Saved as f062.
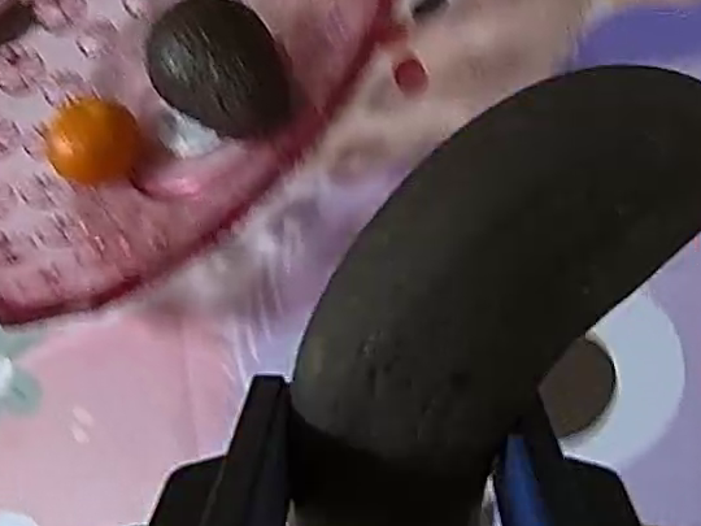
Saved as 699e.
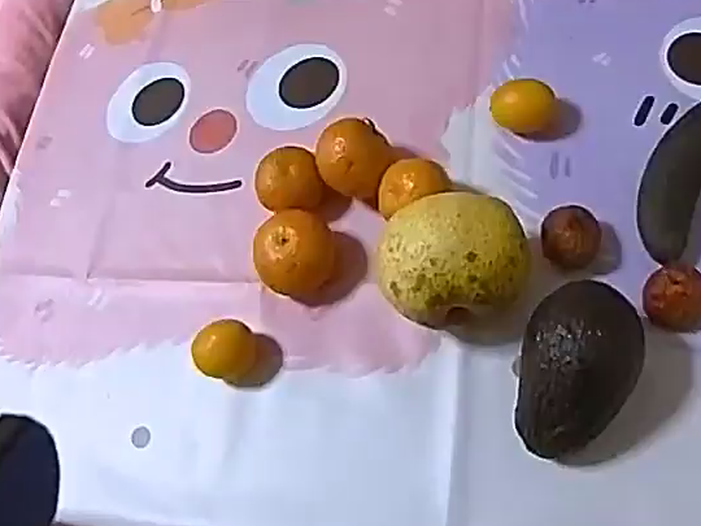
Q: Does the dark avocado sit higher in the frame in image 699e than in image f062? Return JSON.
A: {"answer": "no"}
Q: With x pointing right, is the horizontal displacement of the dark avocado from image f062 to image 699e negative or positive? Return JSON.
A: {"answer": "positive"}
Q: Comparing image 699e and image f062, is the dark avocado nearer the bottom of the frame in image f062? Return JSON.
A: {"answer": "no"}
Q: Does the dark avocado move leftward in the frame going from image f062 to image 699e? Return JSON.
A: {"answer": "no"}
